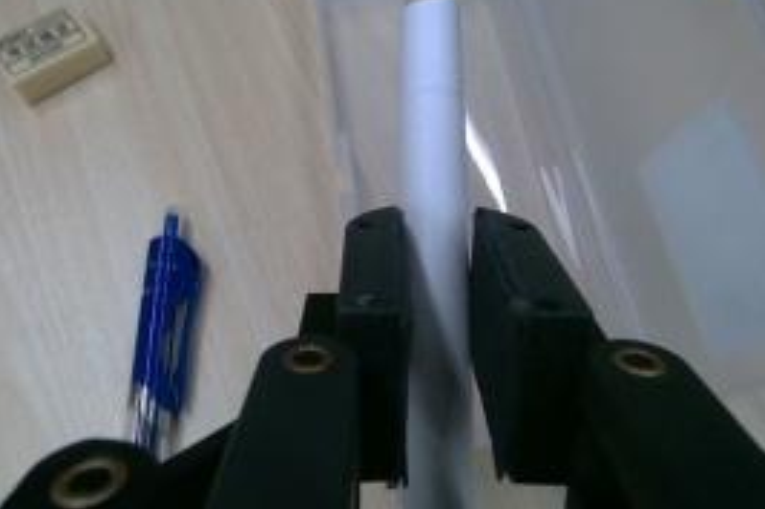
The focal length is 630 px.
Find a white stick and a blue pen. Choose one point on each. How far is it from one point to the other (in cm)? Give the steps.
White stick: at (438, 496), depth ~ 7.9 cm
Blue pen: at (173, 263), depth ~ 18.2 cm
Offset in the image plane ~ 7.0 cm
Depth offset = 18.2 - 7.9 = 10.3 cm
Straight-line distance = sqrt(offset in the image plane**2 + depth offset**2) = sqrt(7.0**2 + 10.3**2) = 12.5 cm
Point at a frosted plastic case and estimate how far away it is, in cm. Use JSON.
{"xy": [654, 142], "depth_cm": 16.6}
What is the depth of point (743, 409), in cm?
18.2
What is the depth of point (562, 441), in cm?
7.1
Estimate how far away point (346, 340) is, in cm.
7.1
